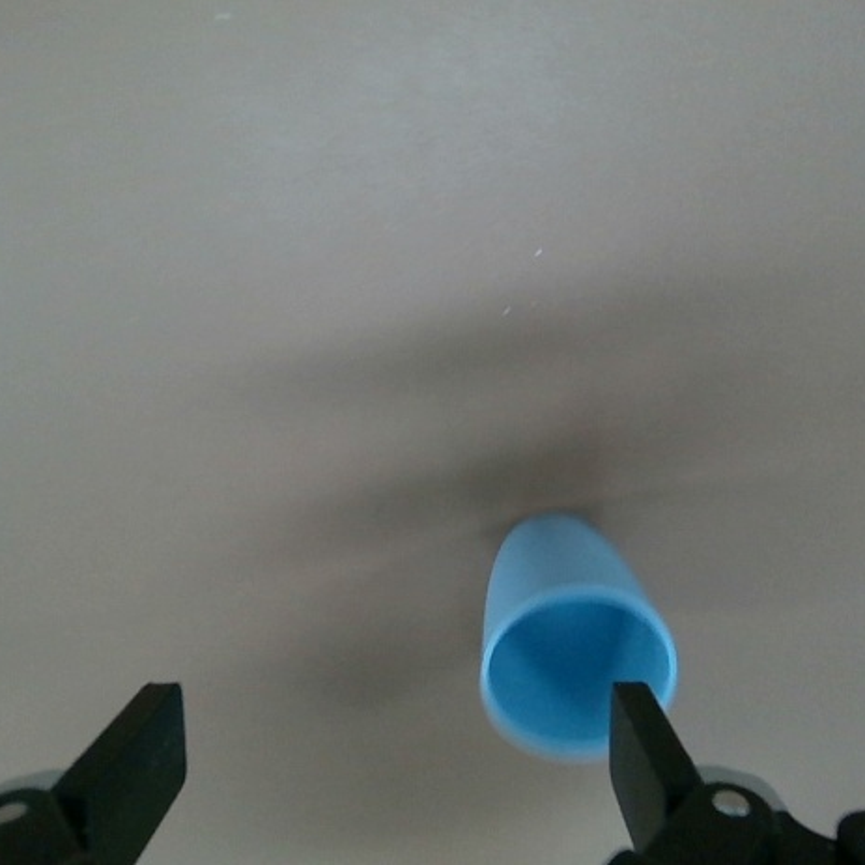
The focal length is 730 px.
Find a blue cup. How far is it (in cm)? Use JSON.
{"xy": [574, 626], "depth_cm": 37.6}
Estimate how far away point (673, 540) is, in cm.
38.3
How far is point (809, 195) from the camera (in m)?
0.330
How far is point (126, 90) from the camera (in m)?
0.319
